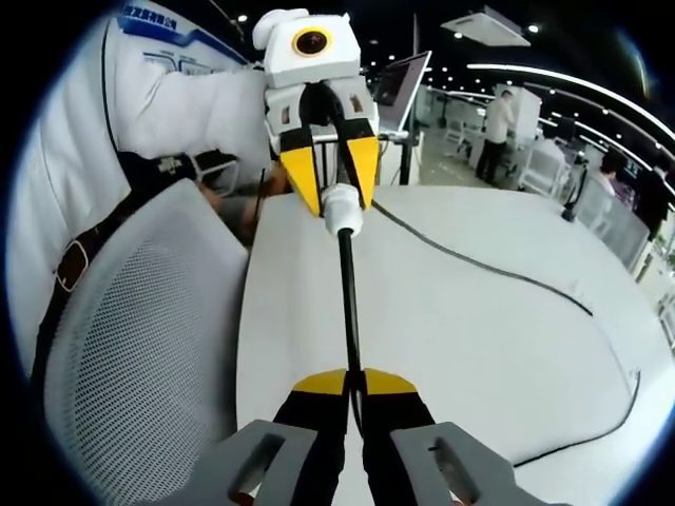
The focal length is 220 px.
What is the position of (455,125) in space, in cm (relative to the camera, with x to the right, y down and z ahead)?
(197.0, -247.0, 315.0)

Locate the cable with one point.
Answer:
[348,295]

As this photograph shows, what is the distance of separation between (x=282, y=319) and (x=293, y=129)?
0.20 metres

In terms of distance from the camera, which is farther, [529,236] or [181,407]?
[529,236]

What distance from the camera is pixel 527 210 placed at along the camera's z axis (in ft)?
1.73

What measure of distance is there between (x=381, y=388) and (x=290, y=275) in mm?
245

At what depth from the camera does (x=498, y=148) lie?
2408mm

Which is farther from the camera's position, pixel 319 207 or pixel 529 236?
pixel 529 236

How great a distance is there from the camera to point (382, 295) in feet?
0.93

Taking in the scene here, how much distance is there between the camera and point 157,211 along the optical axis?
19.6 cm

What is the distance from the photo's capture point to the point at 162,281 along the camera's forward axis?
0.620 ft

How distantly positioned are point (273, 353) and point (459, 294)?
24.8cm

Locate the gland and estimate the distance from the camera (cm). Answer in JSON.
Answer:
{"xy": [342, 210], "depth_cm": 12.0}

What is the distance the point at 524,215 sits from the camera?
49.2 cm

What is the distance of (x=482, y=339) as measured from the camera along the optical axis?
0.734ft

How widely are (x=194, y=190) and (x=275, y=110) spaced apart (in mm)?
199

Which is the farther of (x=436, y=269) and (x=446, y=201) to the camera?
(x=446, y=201)

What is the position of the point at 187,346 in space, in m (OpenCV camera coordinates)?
(-0.172, 0.091, 0.186)

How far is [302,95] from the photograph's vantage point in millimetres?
143
